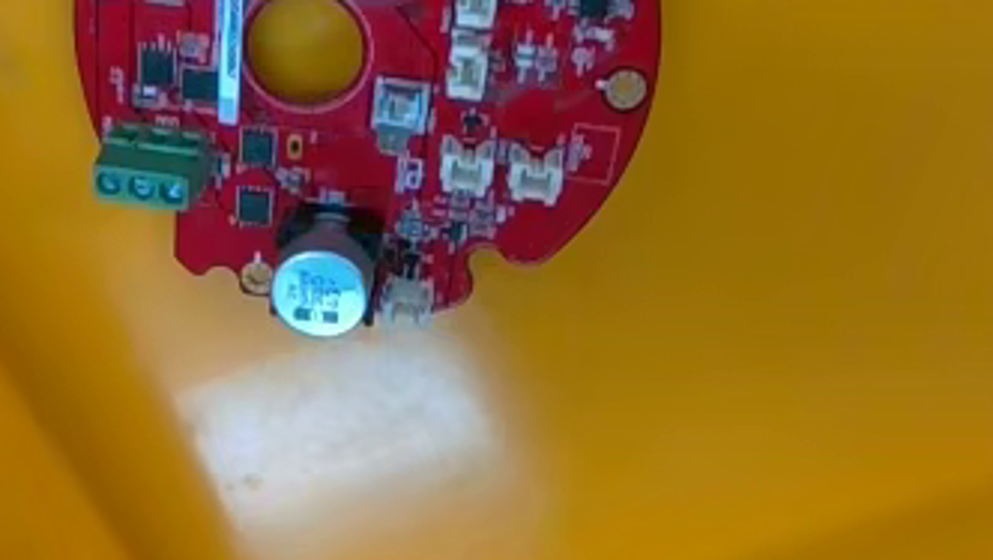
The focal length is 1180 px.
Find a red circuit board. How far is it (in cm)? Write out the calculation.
Pixel: (375, 40)
Edges: (76, 34), (659, 34)
Apparent size = 659 - 76 = 583 px
Actual size ≈ 9.0 cm
Depth = focal length * actual size / apparent size = 1180 * 9.0 / 583 = 18.2 cm
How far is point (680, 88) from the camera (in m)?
0.198
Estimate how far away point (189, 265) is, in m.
0.204
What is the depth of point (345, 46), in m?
0.187
